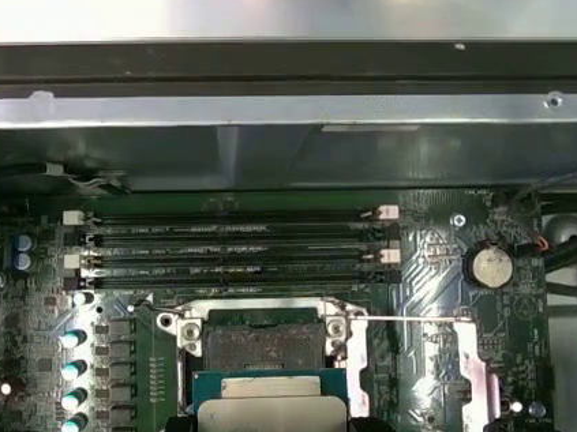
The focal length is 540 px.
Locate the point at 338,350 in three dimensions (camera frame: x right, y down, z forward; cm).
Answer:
(2.4, 6.5, 26.1)

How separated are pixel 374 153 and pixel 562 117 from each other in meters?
0.084

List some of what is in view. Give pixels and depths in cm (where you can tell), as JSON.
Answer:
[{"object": "thin locking lever", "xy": [413, 320], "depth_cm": 27.2}, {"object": "cpu cover", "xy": [471, 383]}]

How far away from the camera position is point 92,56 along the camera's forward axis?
118 mm

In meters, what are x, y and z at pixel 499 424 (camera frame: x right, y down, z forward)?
(0.103, 0.102, 0.271)

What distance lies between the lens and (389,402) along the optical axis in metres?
0.266

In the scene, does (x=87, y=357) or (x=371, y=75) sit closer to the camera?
(x=371, y=75)

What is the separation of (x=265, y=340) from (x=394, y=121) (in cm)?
15.9

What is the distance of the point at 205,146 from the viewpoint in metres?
0.192

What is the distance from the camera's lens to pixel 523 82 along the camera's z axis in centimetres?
12.9

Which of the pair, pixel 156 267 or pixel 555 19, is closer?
pixel 156 267

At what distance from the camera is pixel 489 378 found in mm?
219

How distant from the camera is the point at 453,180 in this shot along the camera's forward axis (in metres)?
0.271

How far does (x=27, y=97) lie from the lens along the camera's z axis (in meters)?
0.116

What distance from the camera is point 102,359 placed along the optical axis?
252 millimetres

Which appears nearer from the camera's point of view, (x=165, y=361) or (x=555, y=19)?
(x=165, y=361)

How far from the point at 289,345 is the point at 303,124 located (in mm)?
158

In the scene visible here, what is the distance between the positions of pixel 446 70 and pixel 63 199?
0.198m
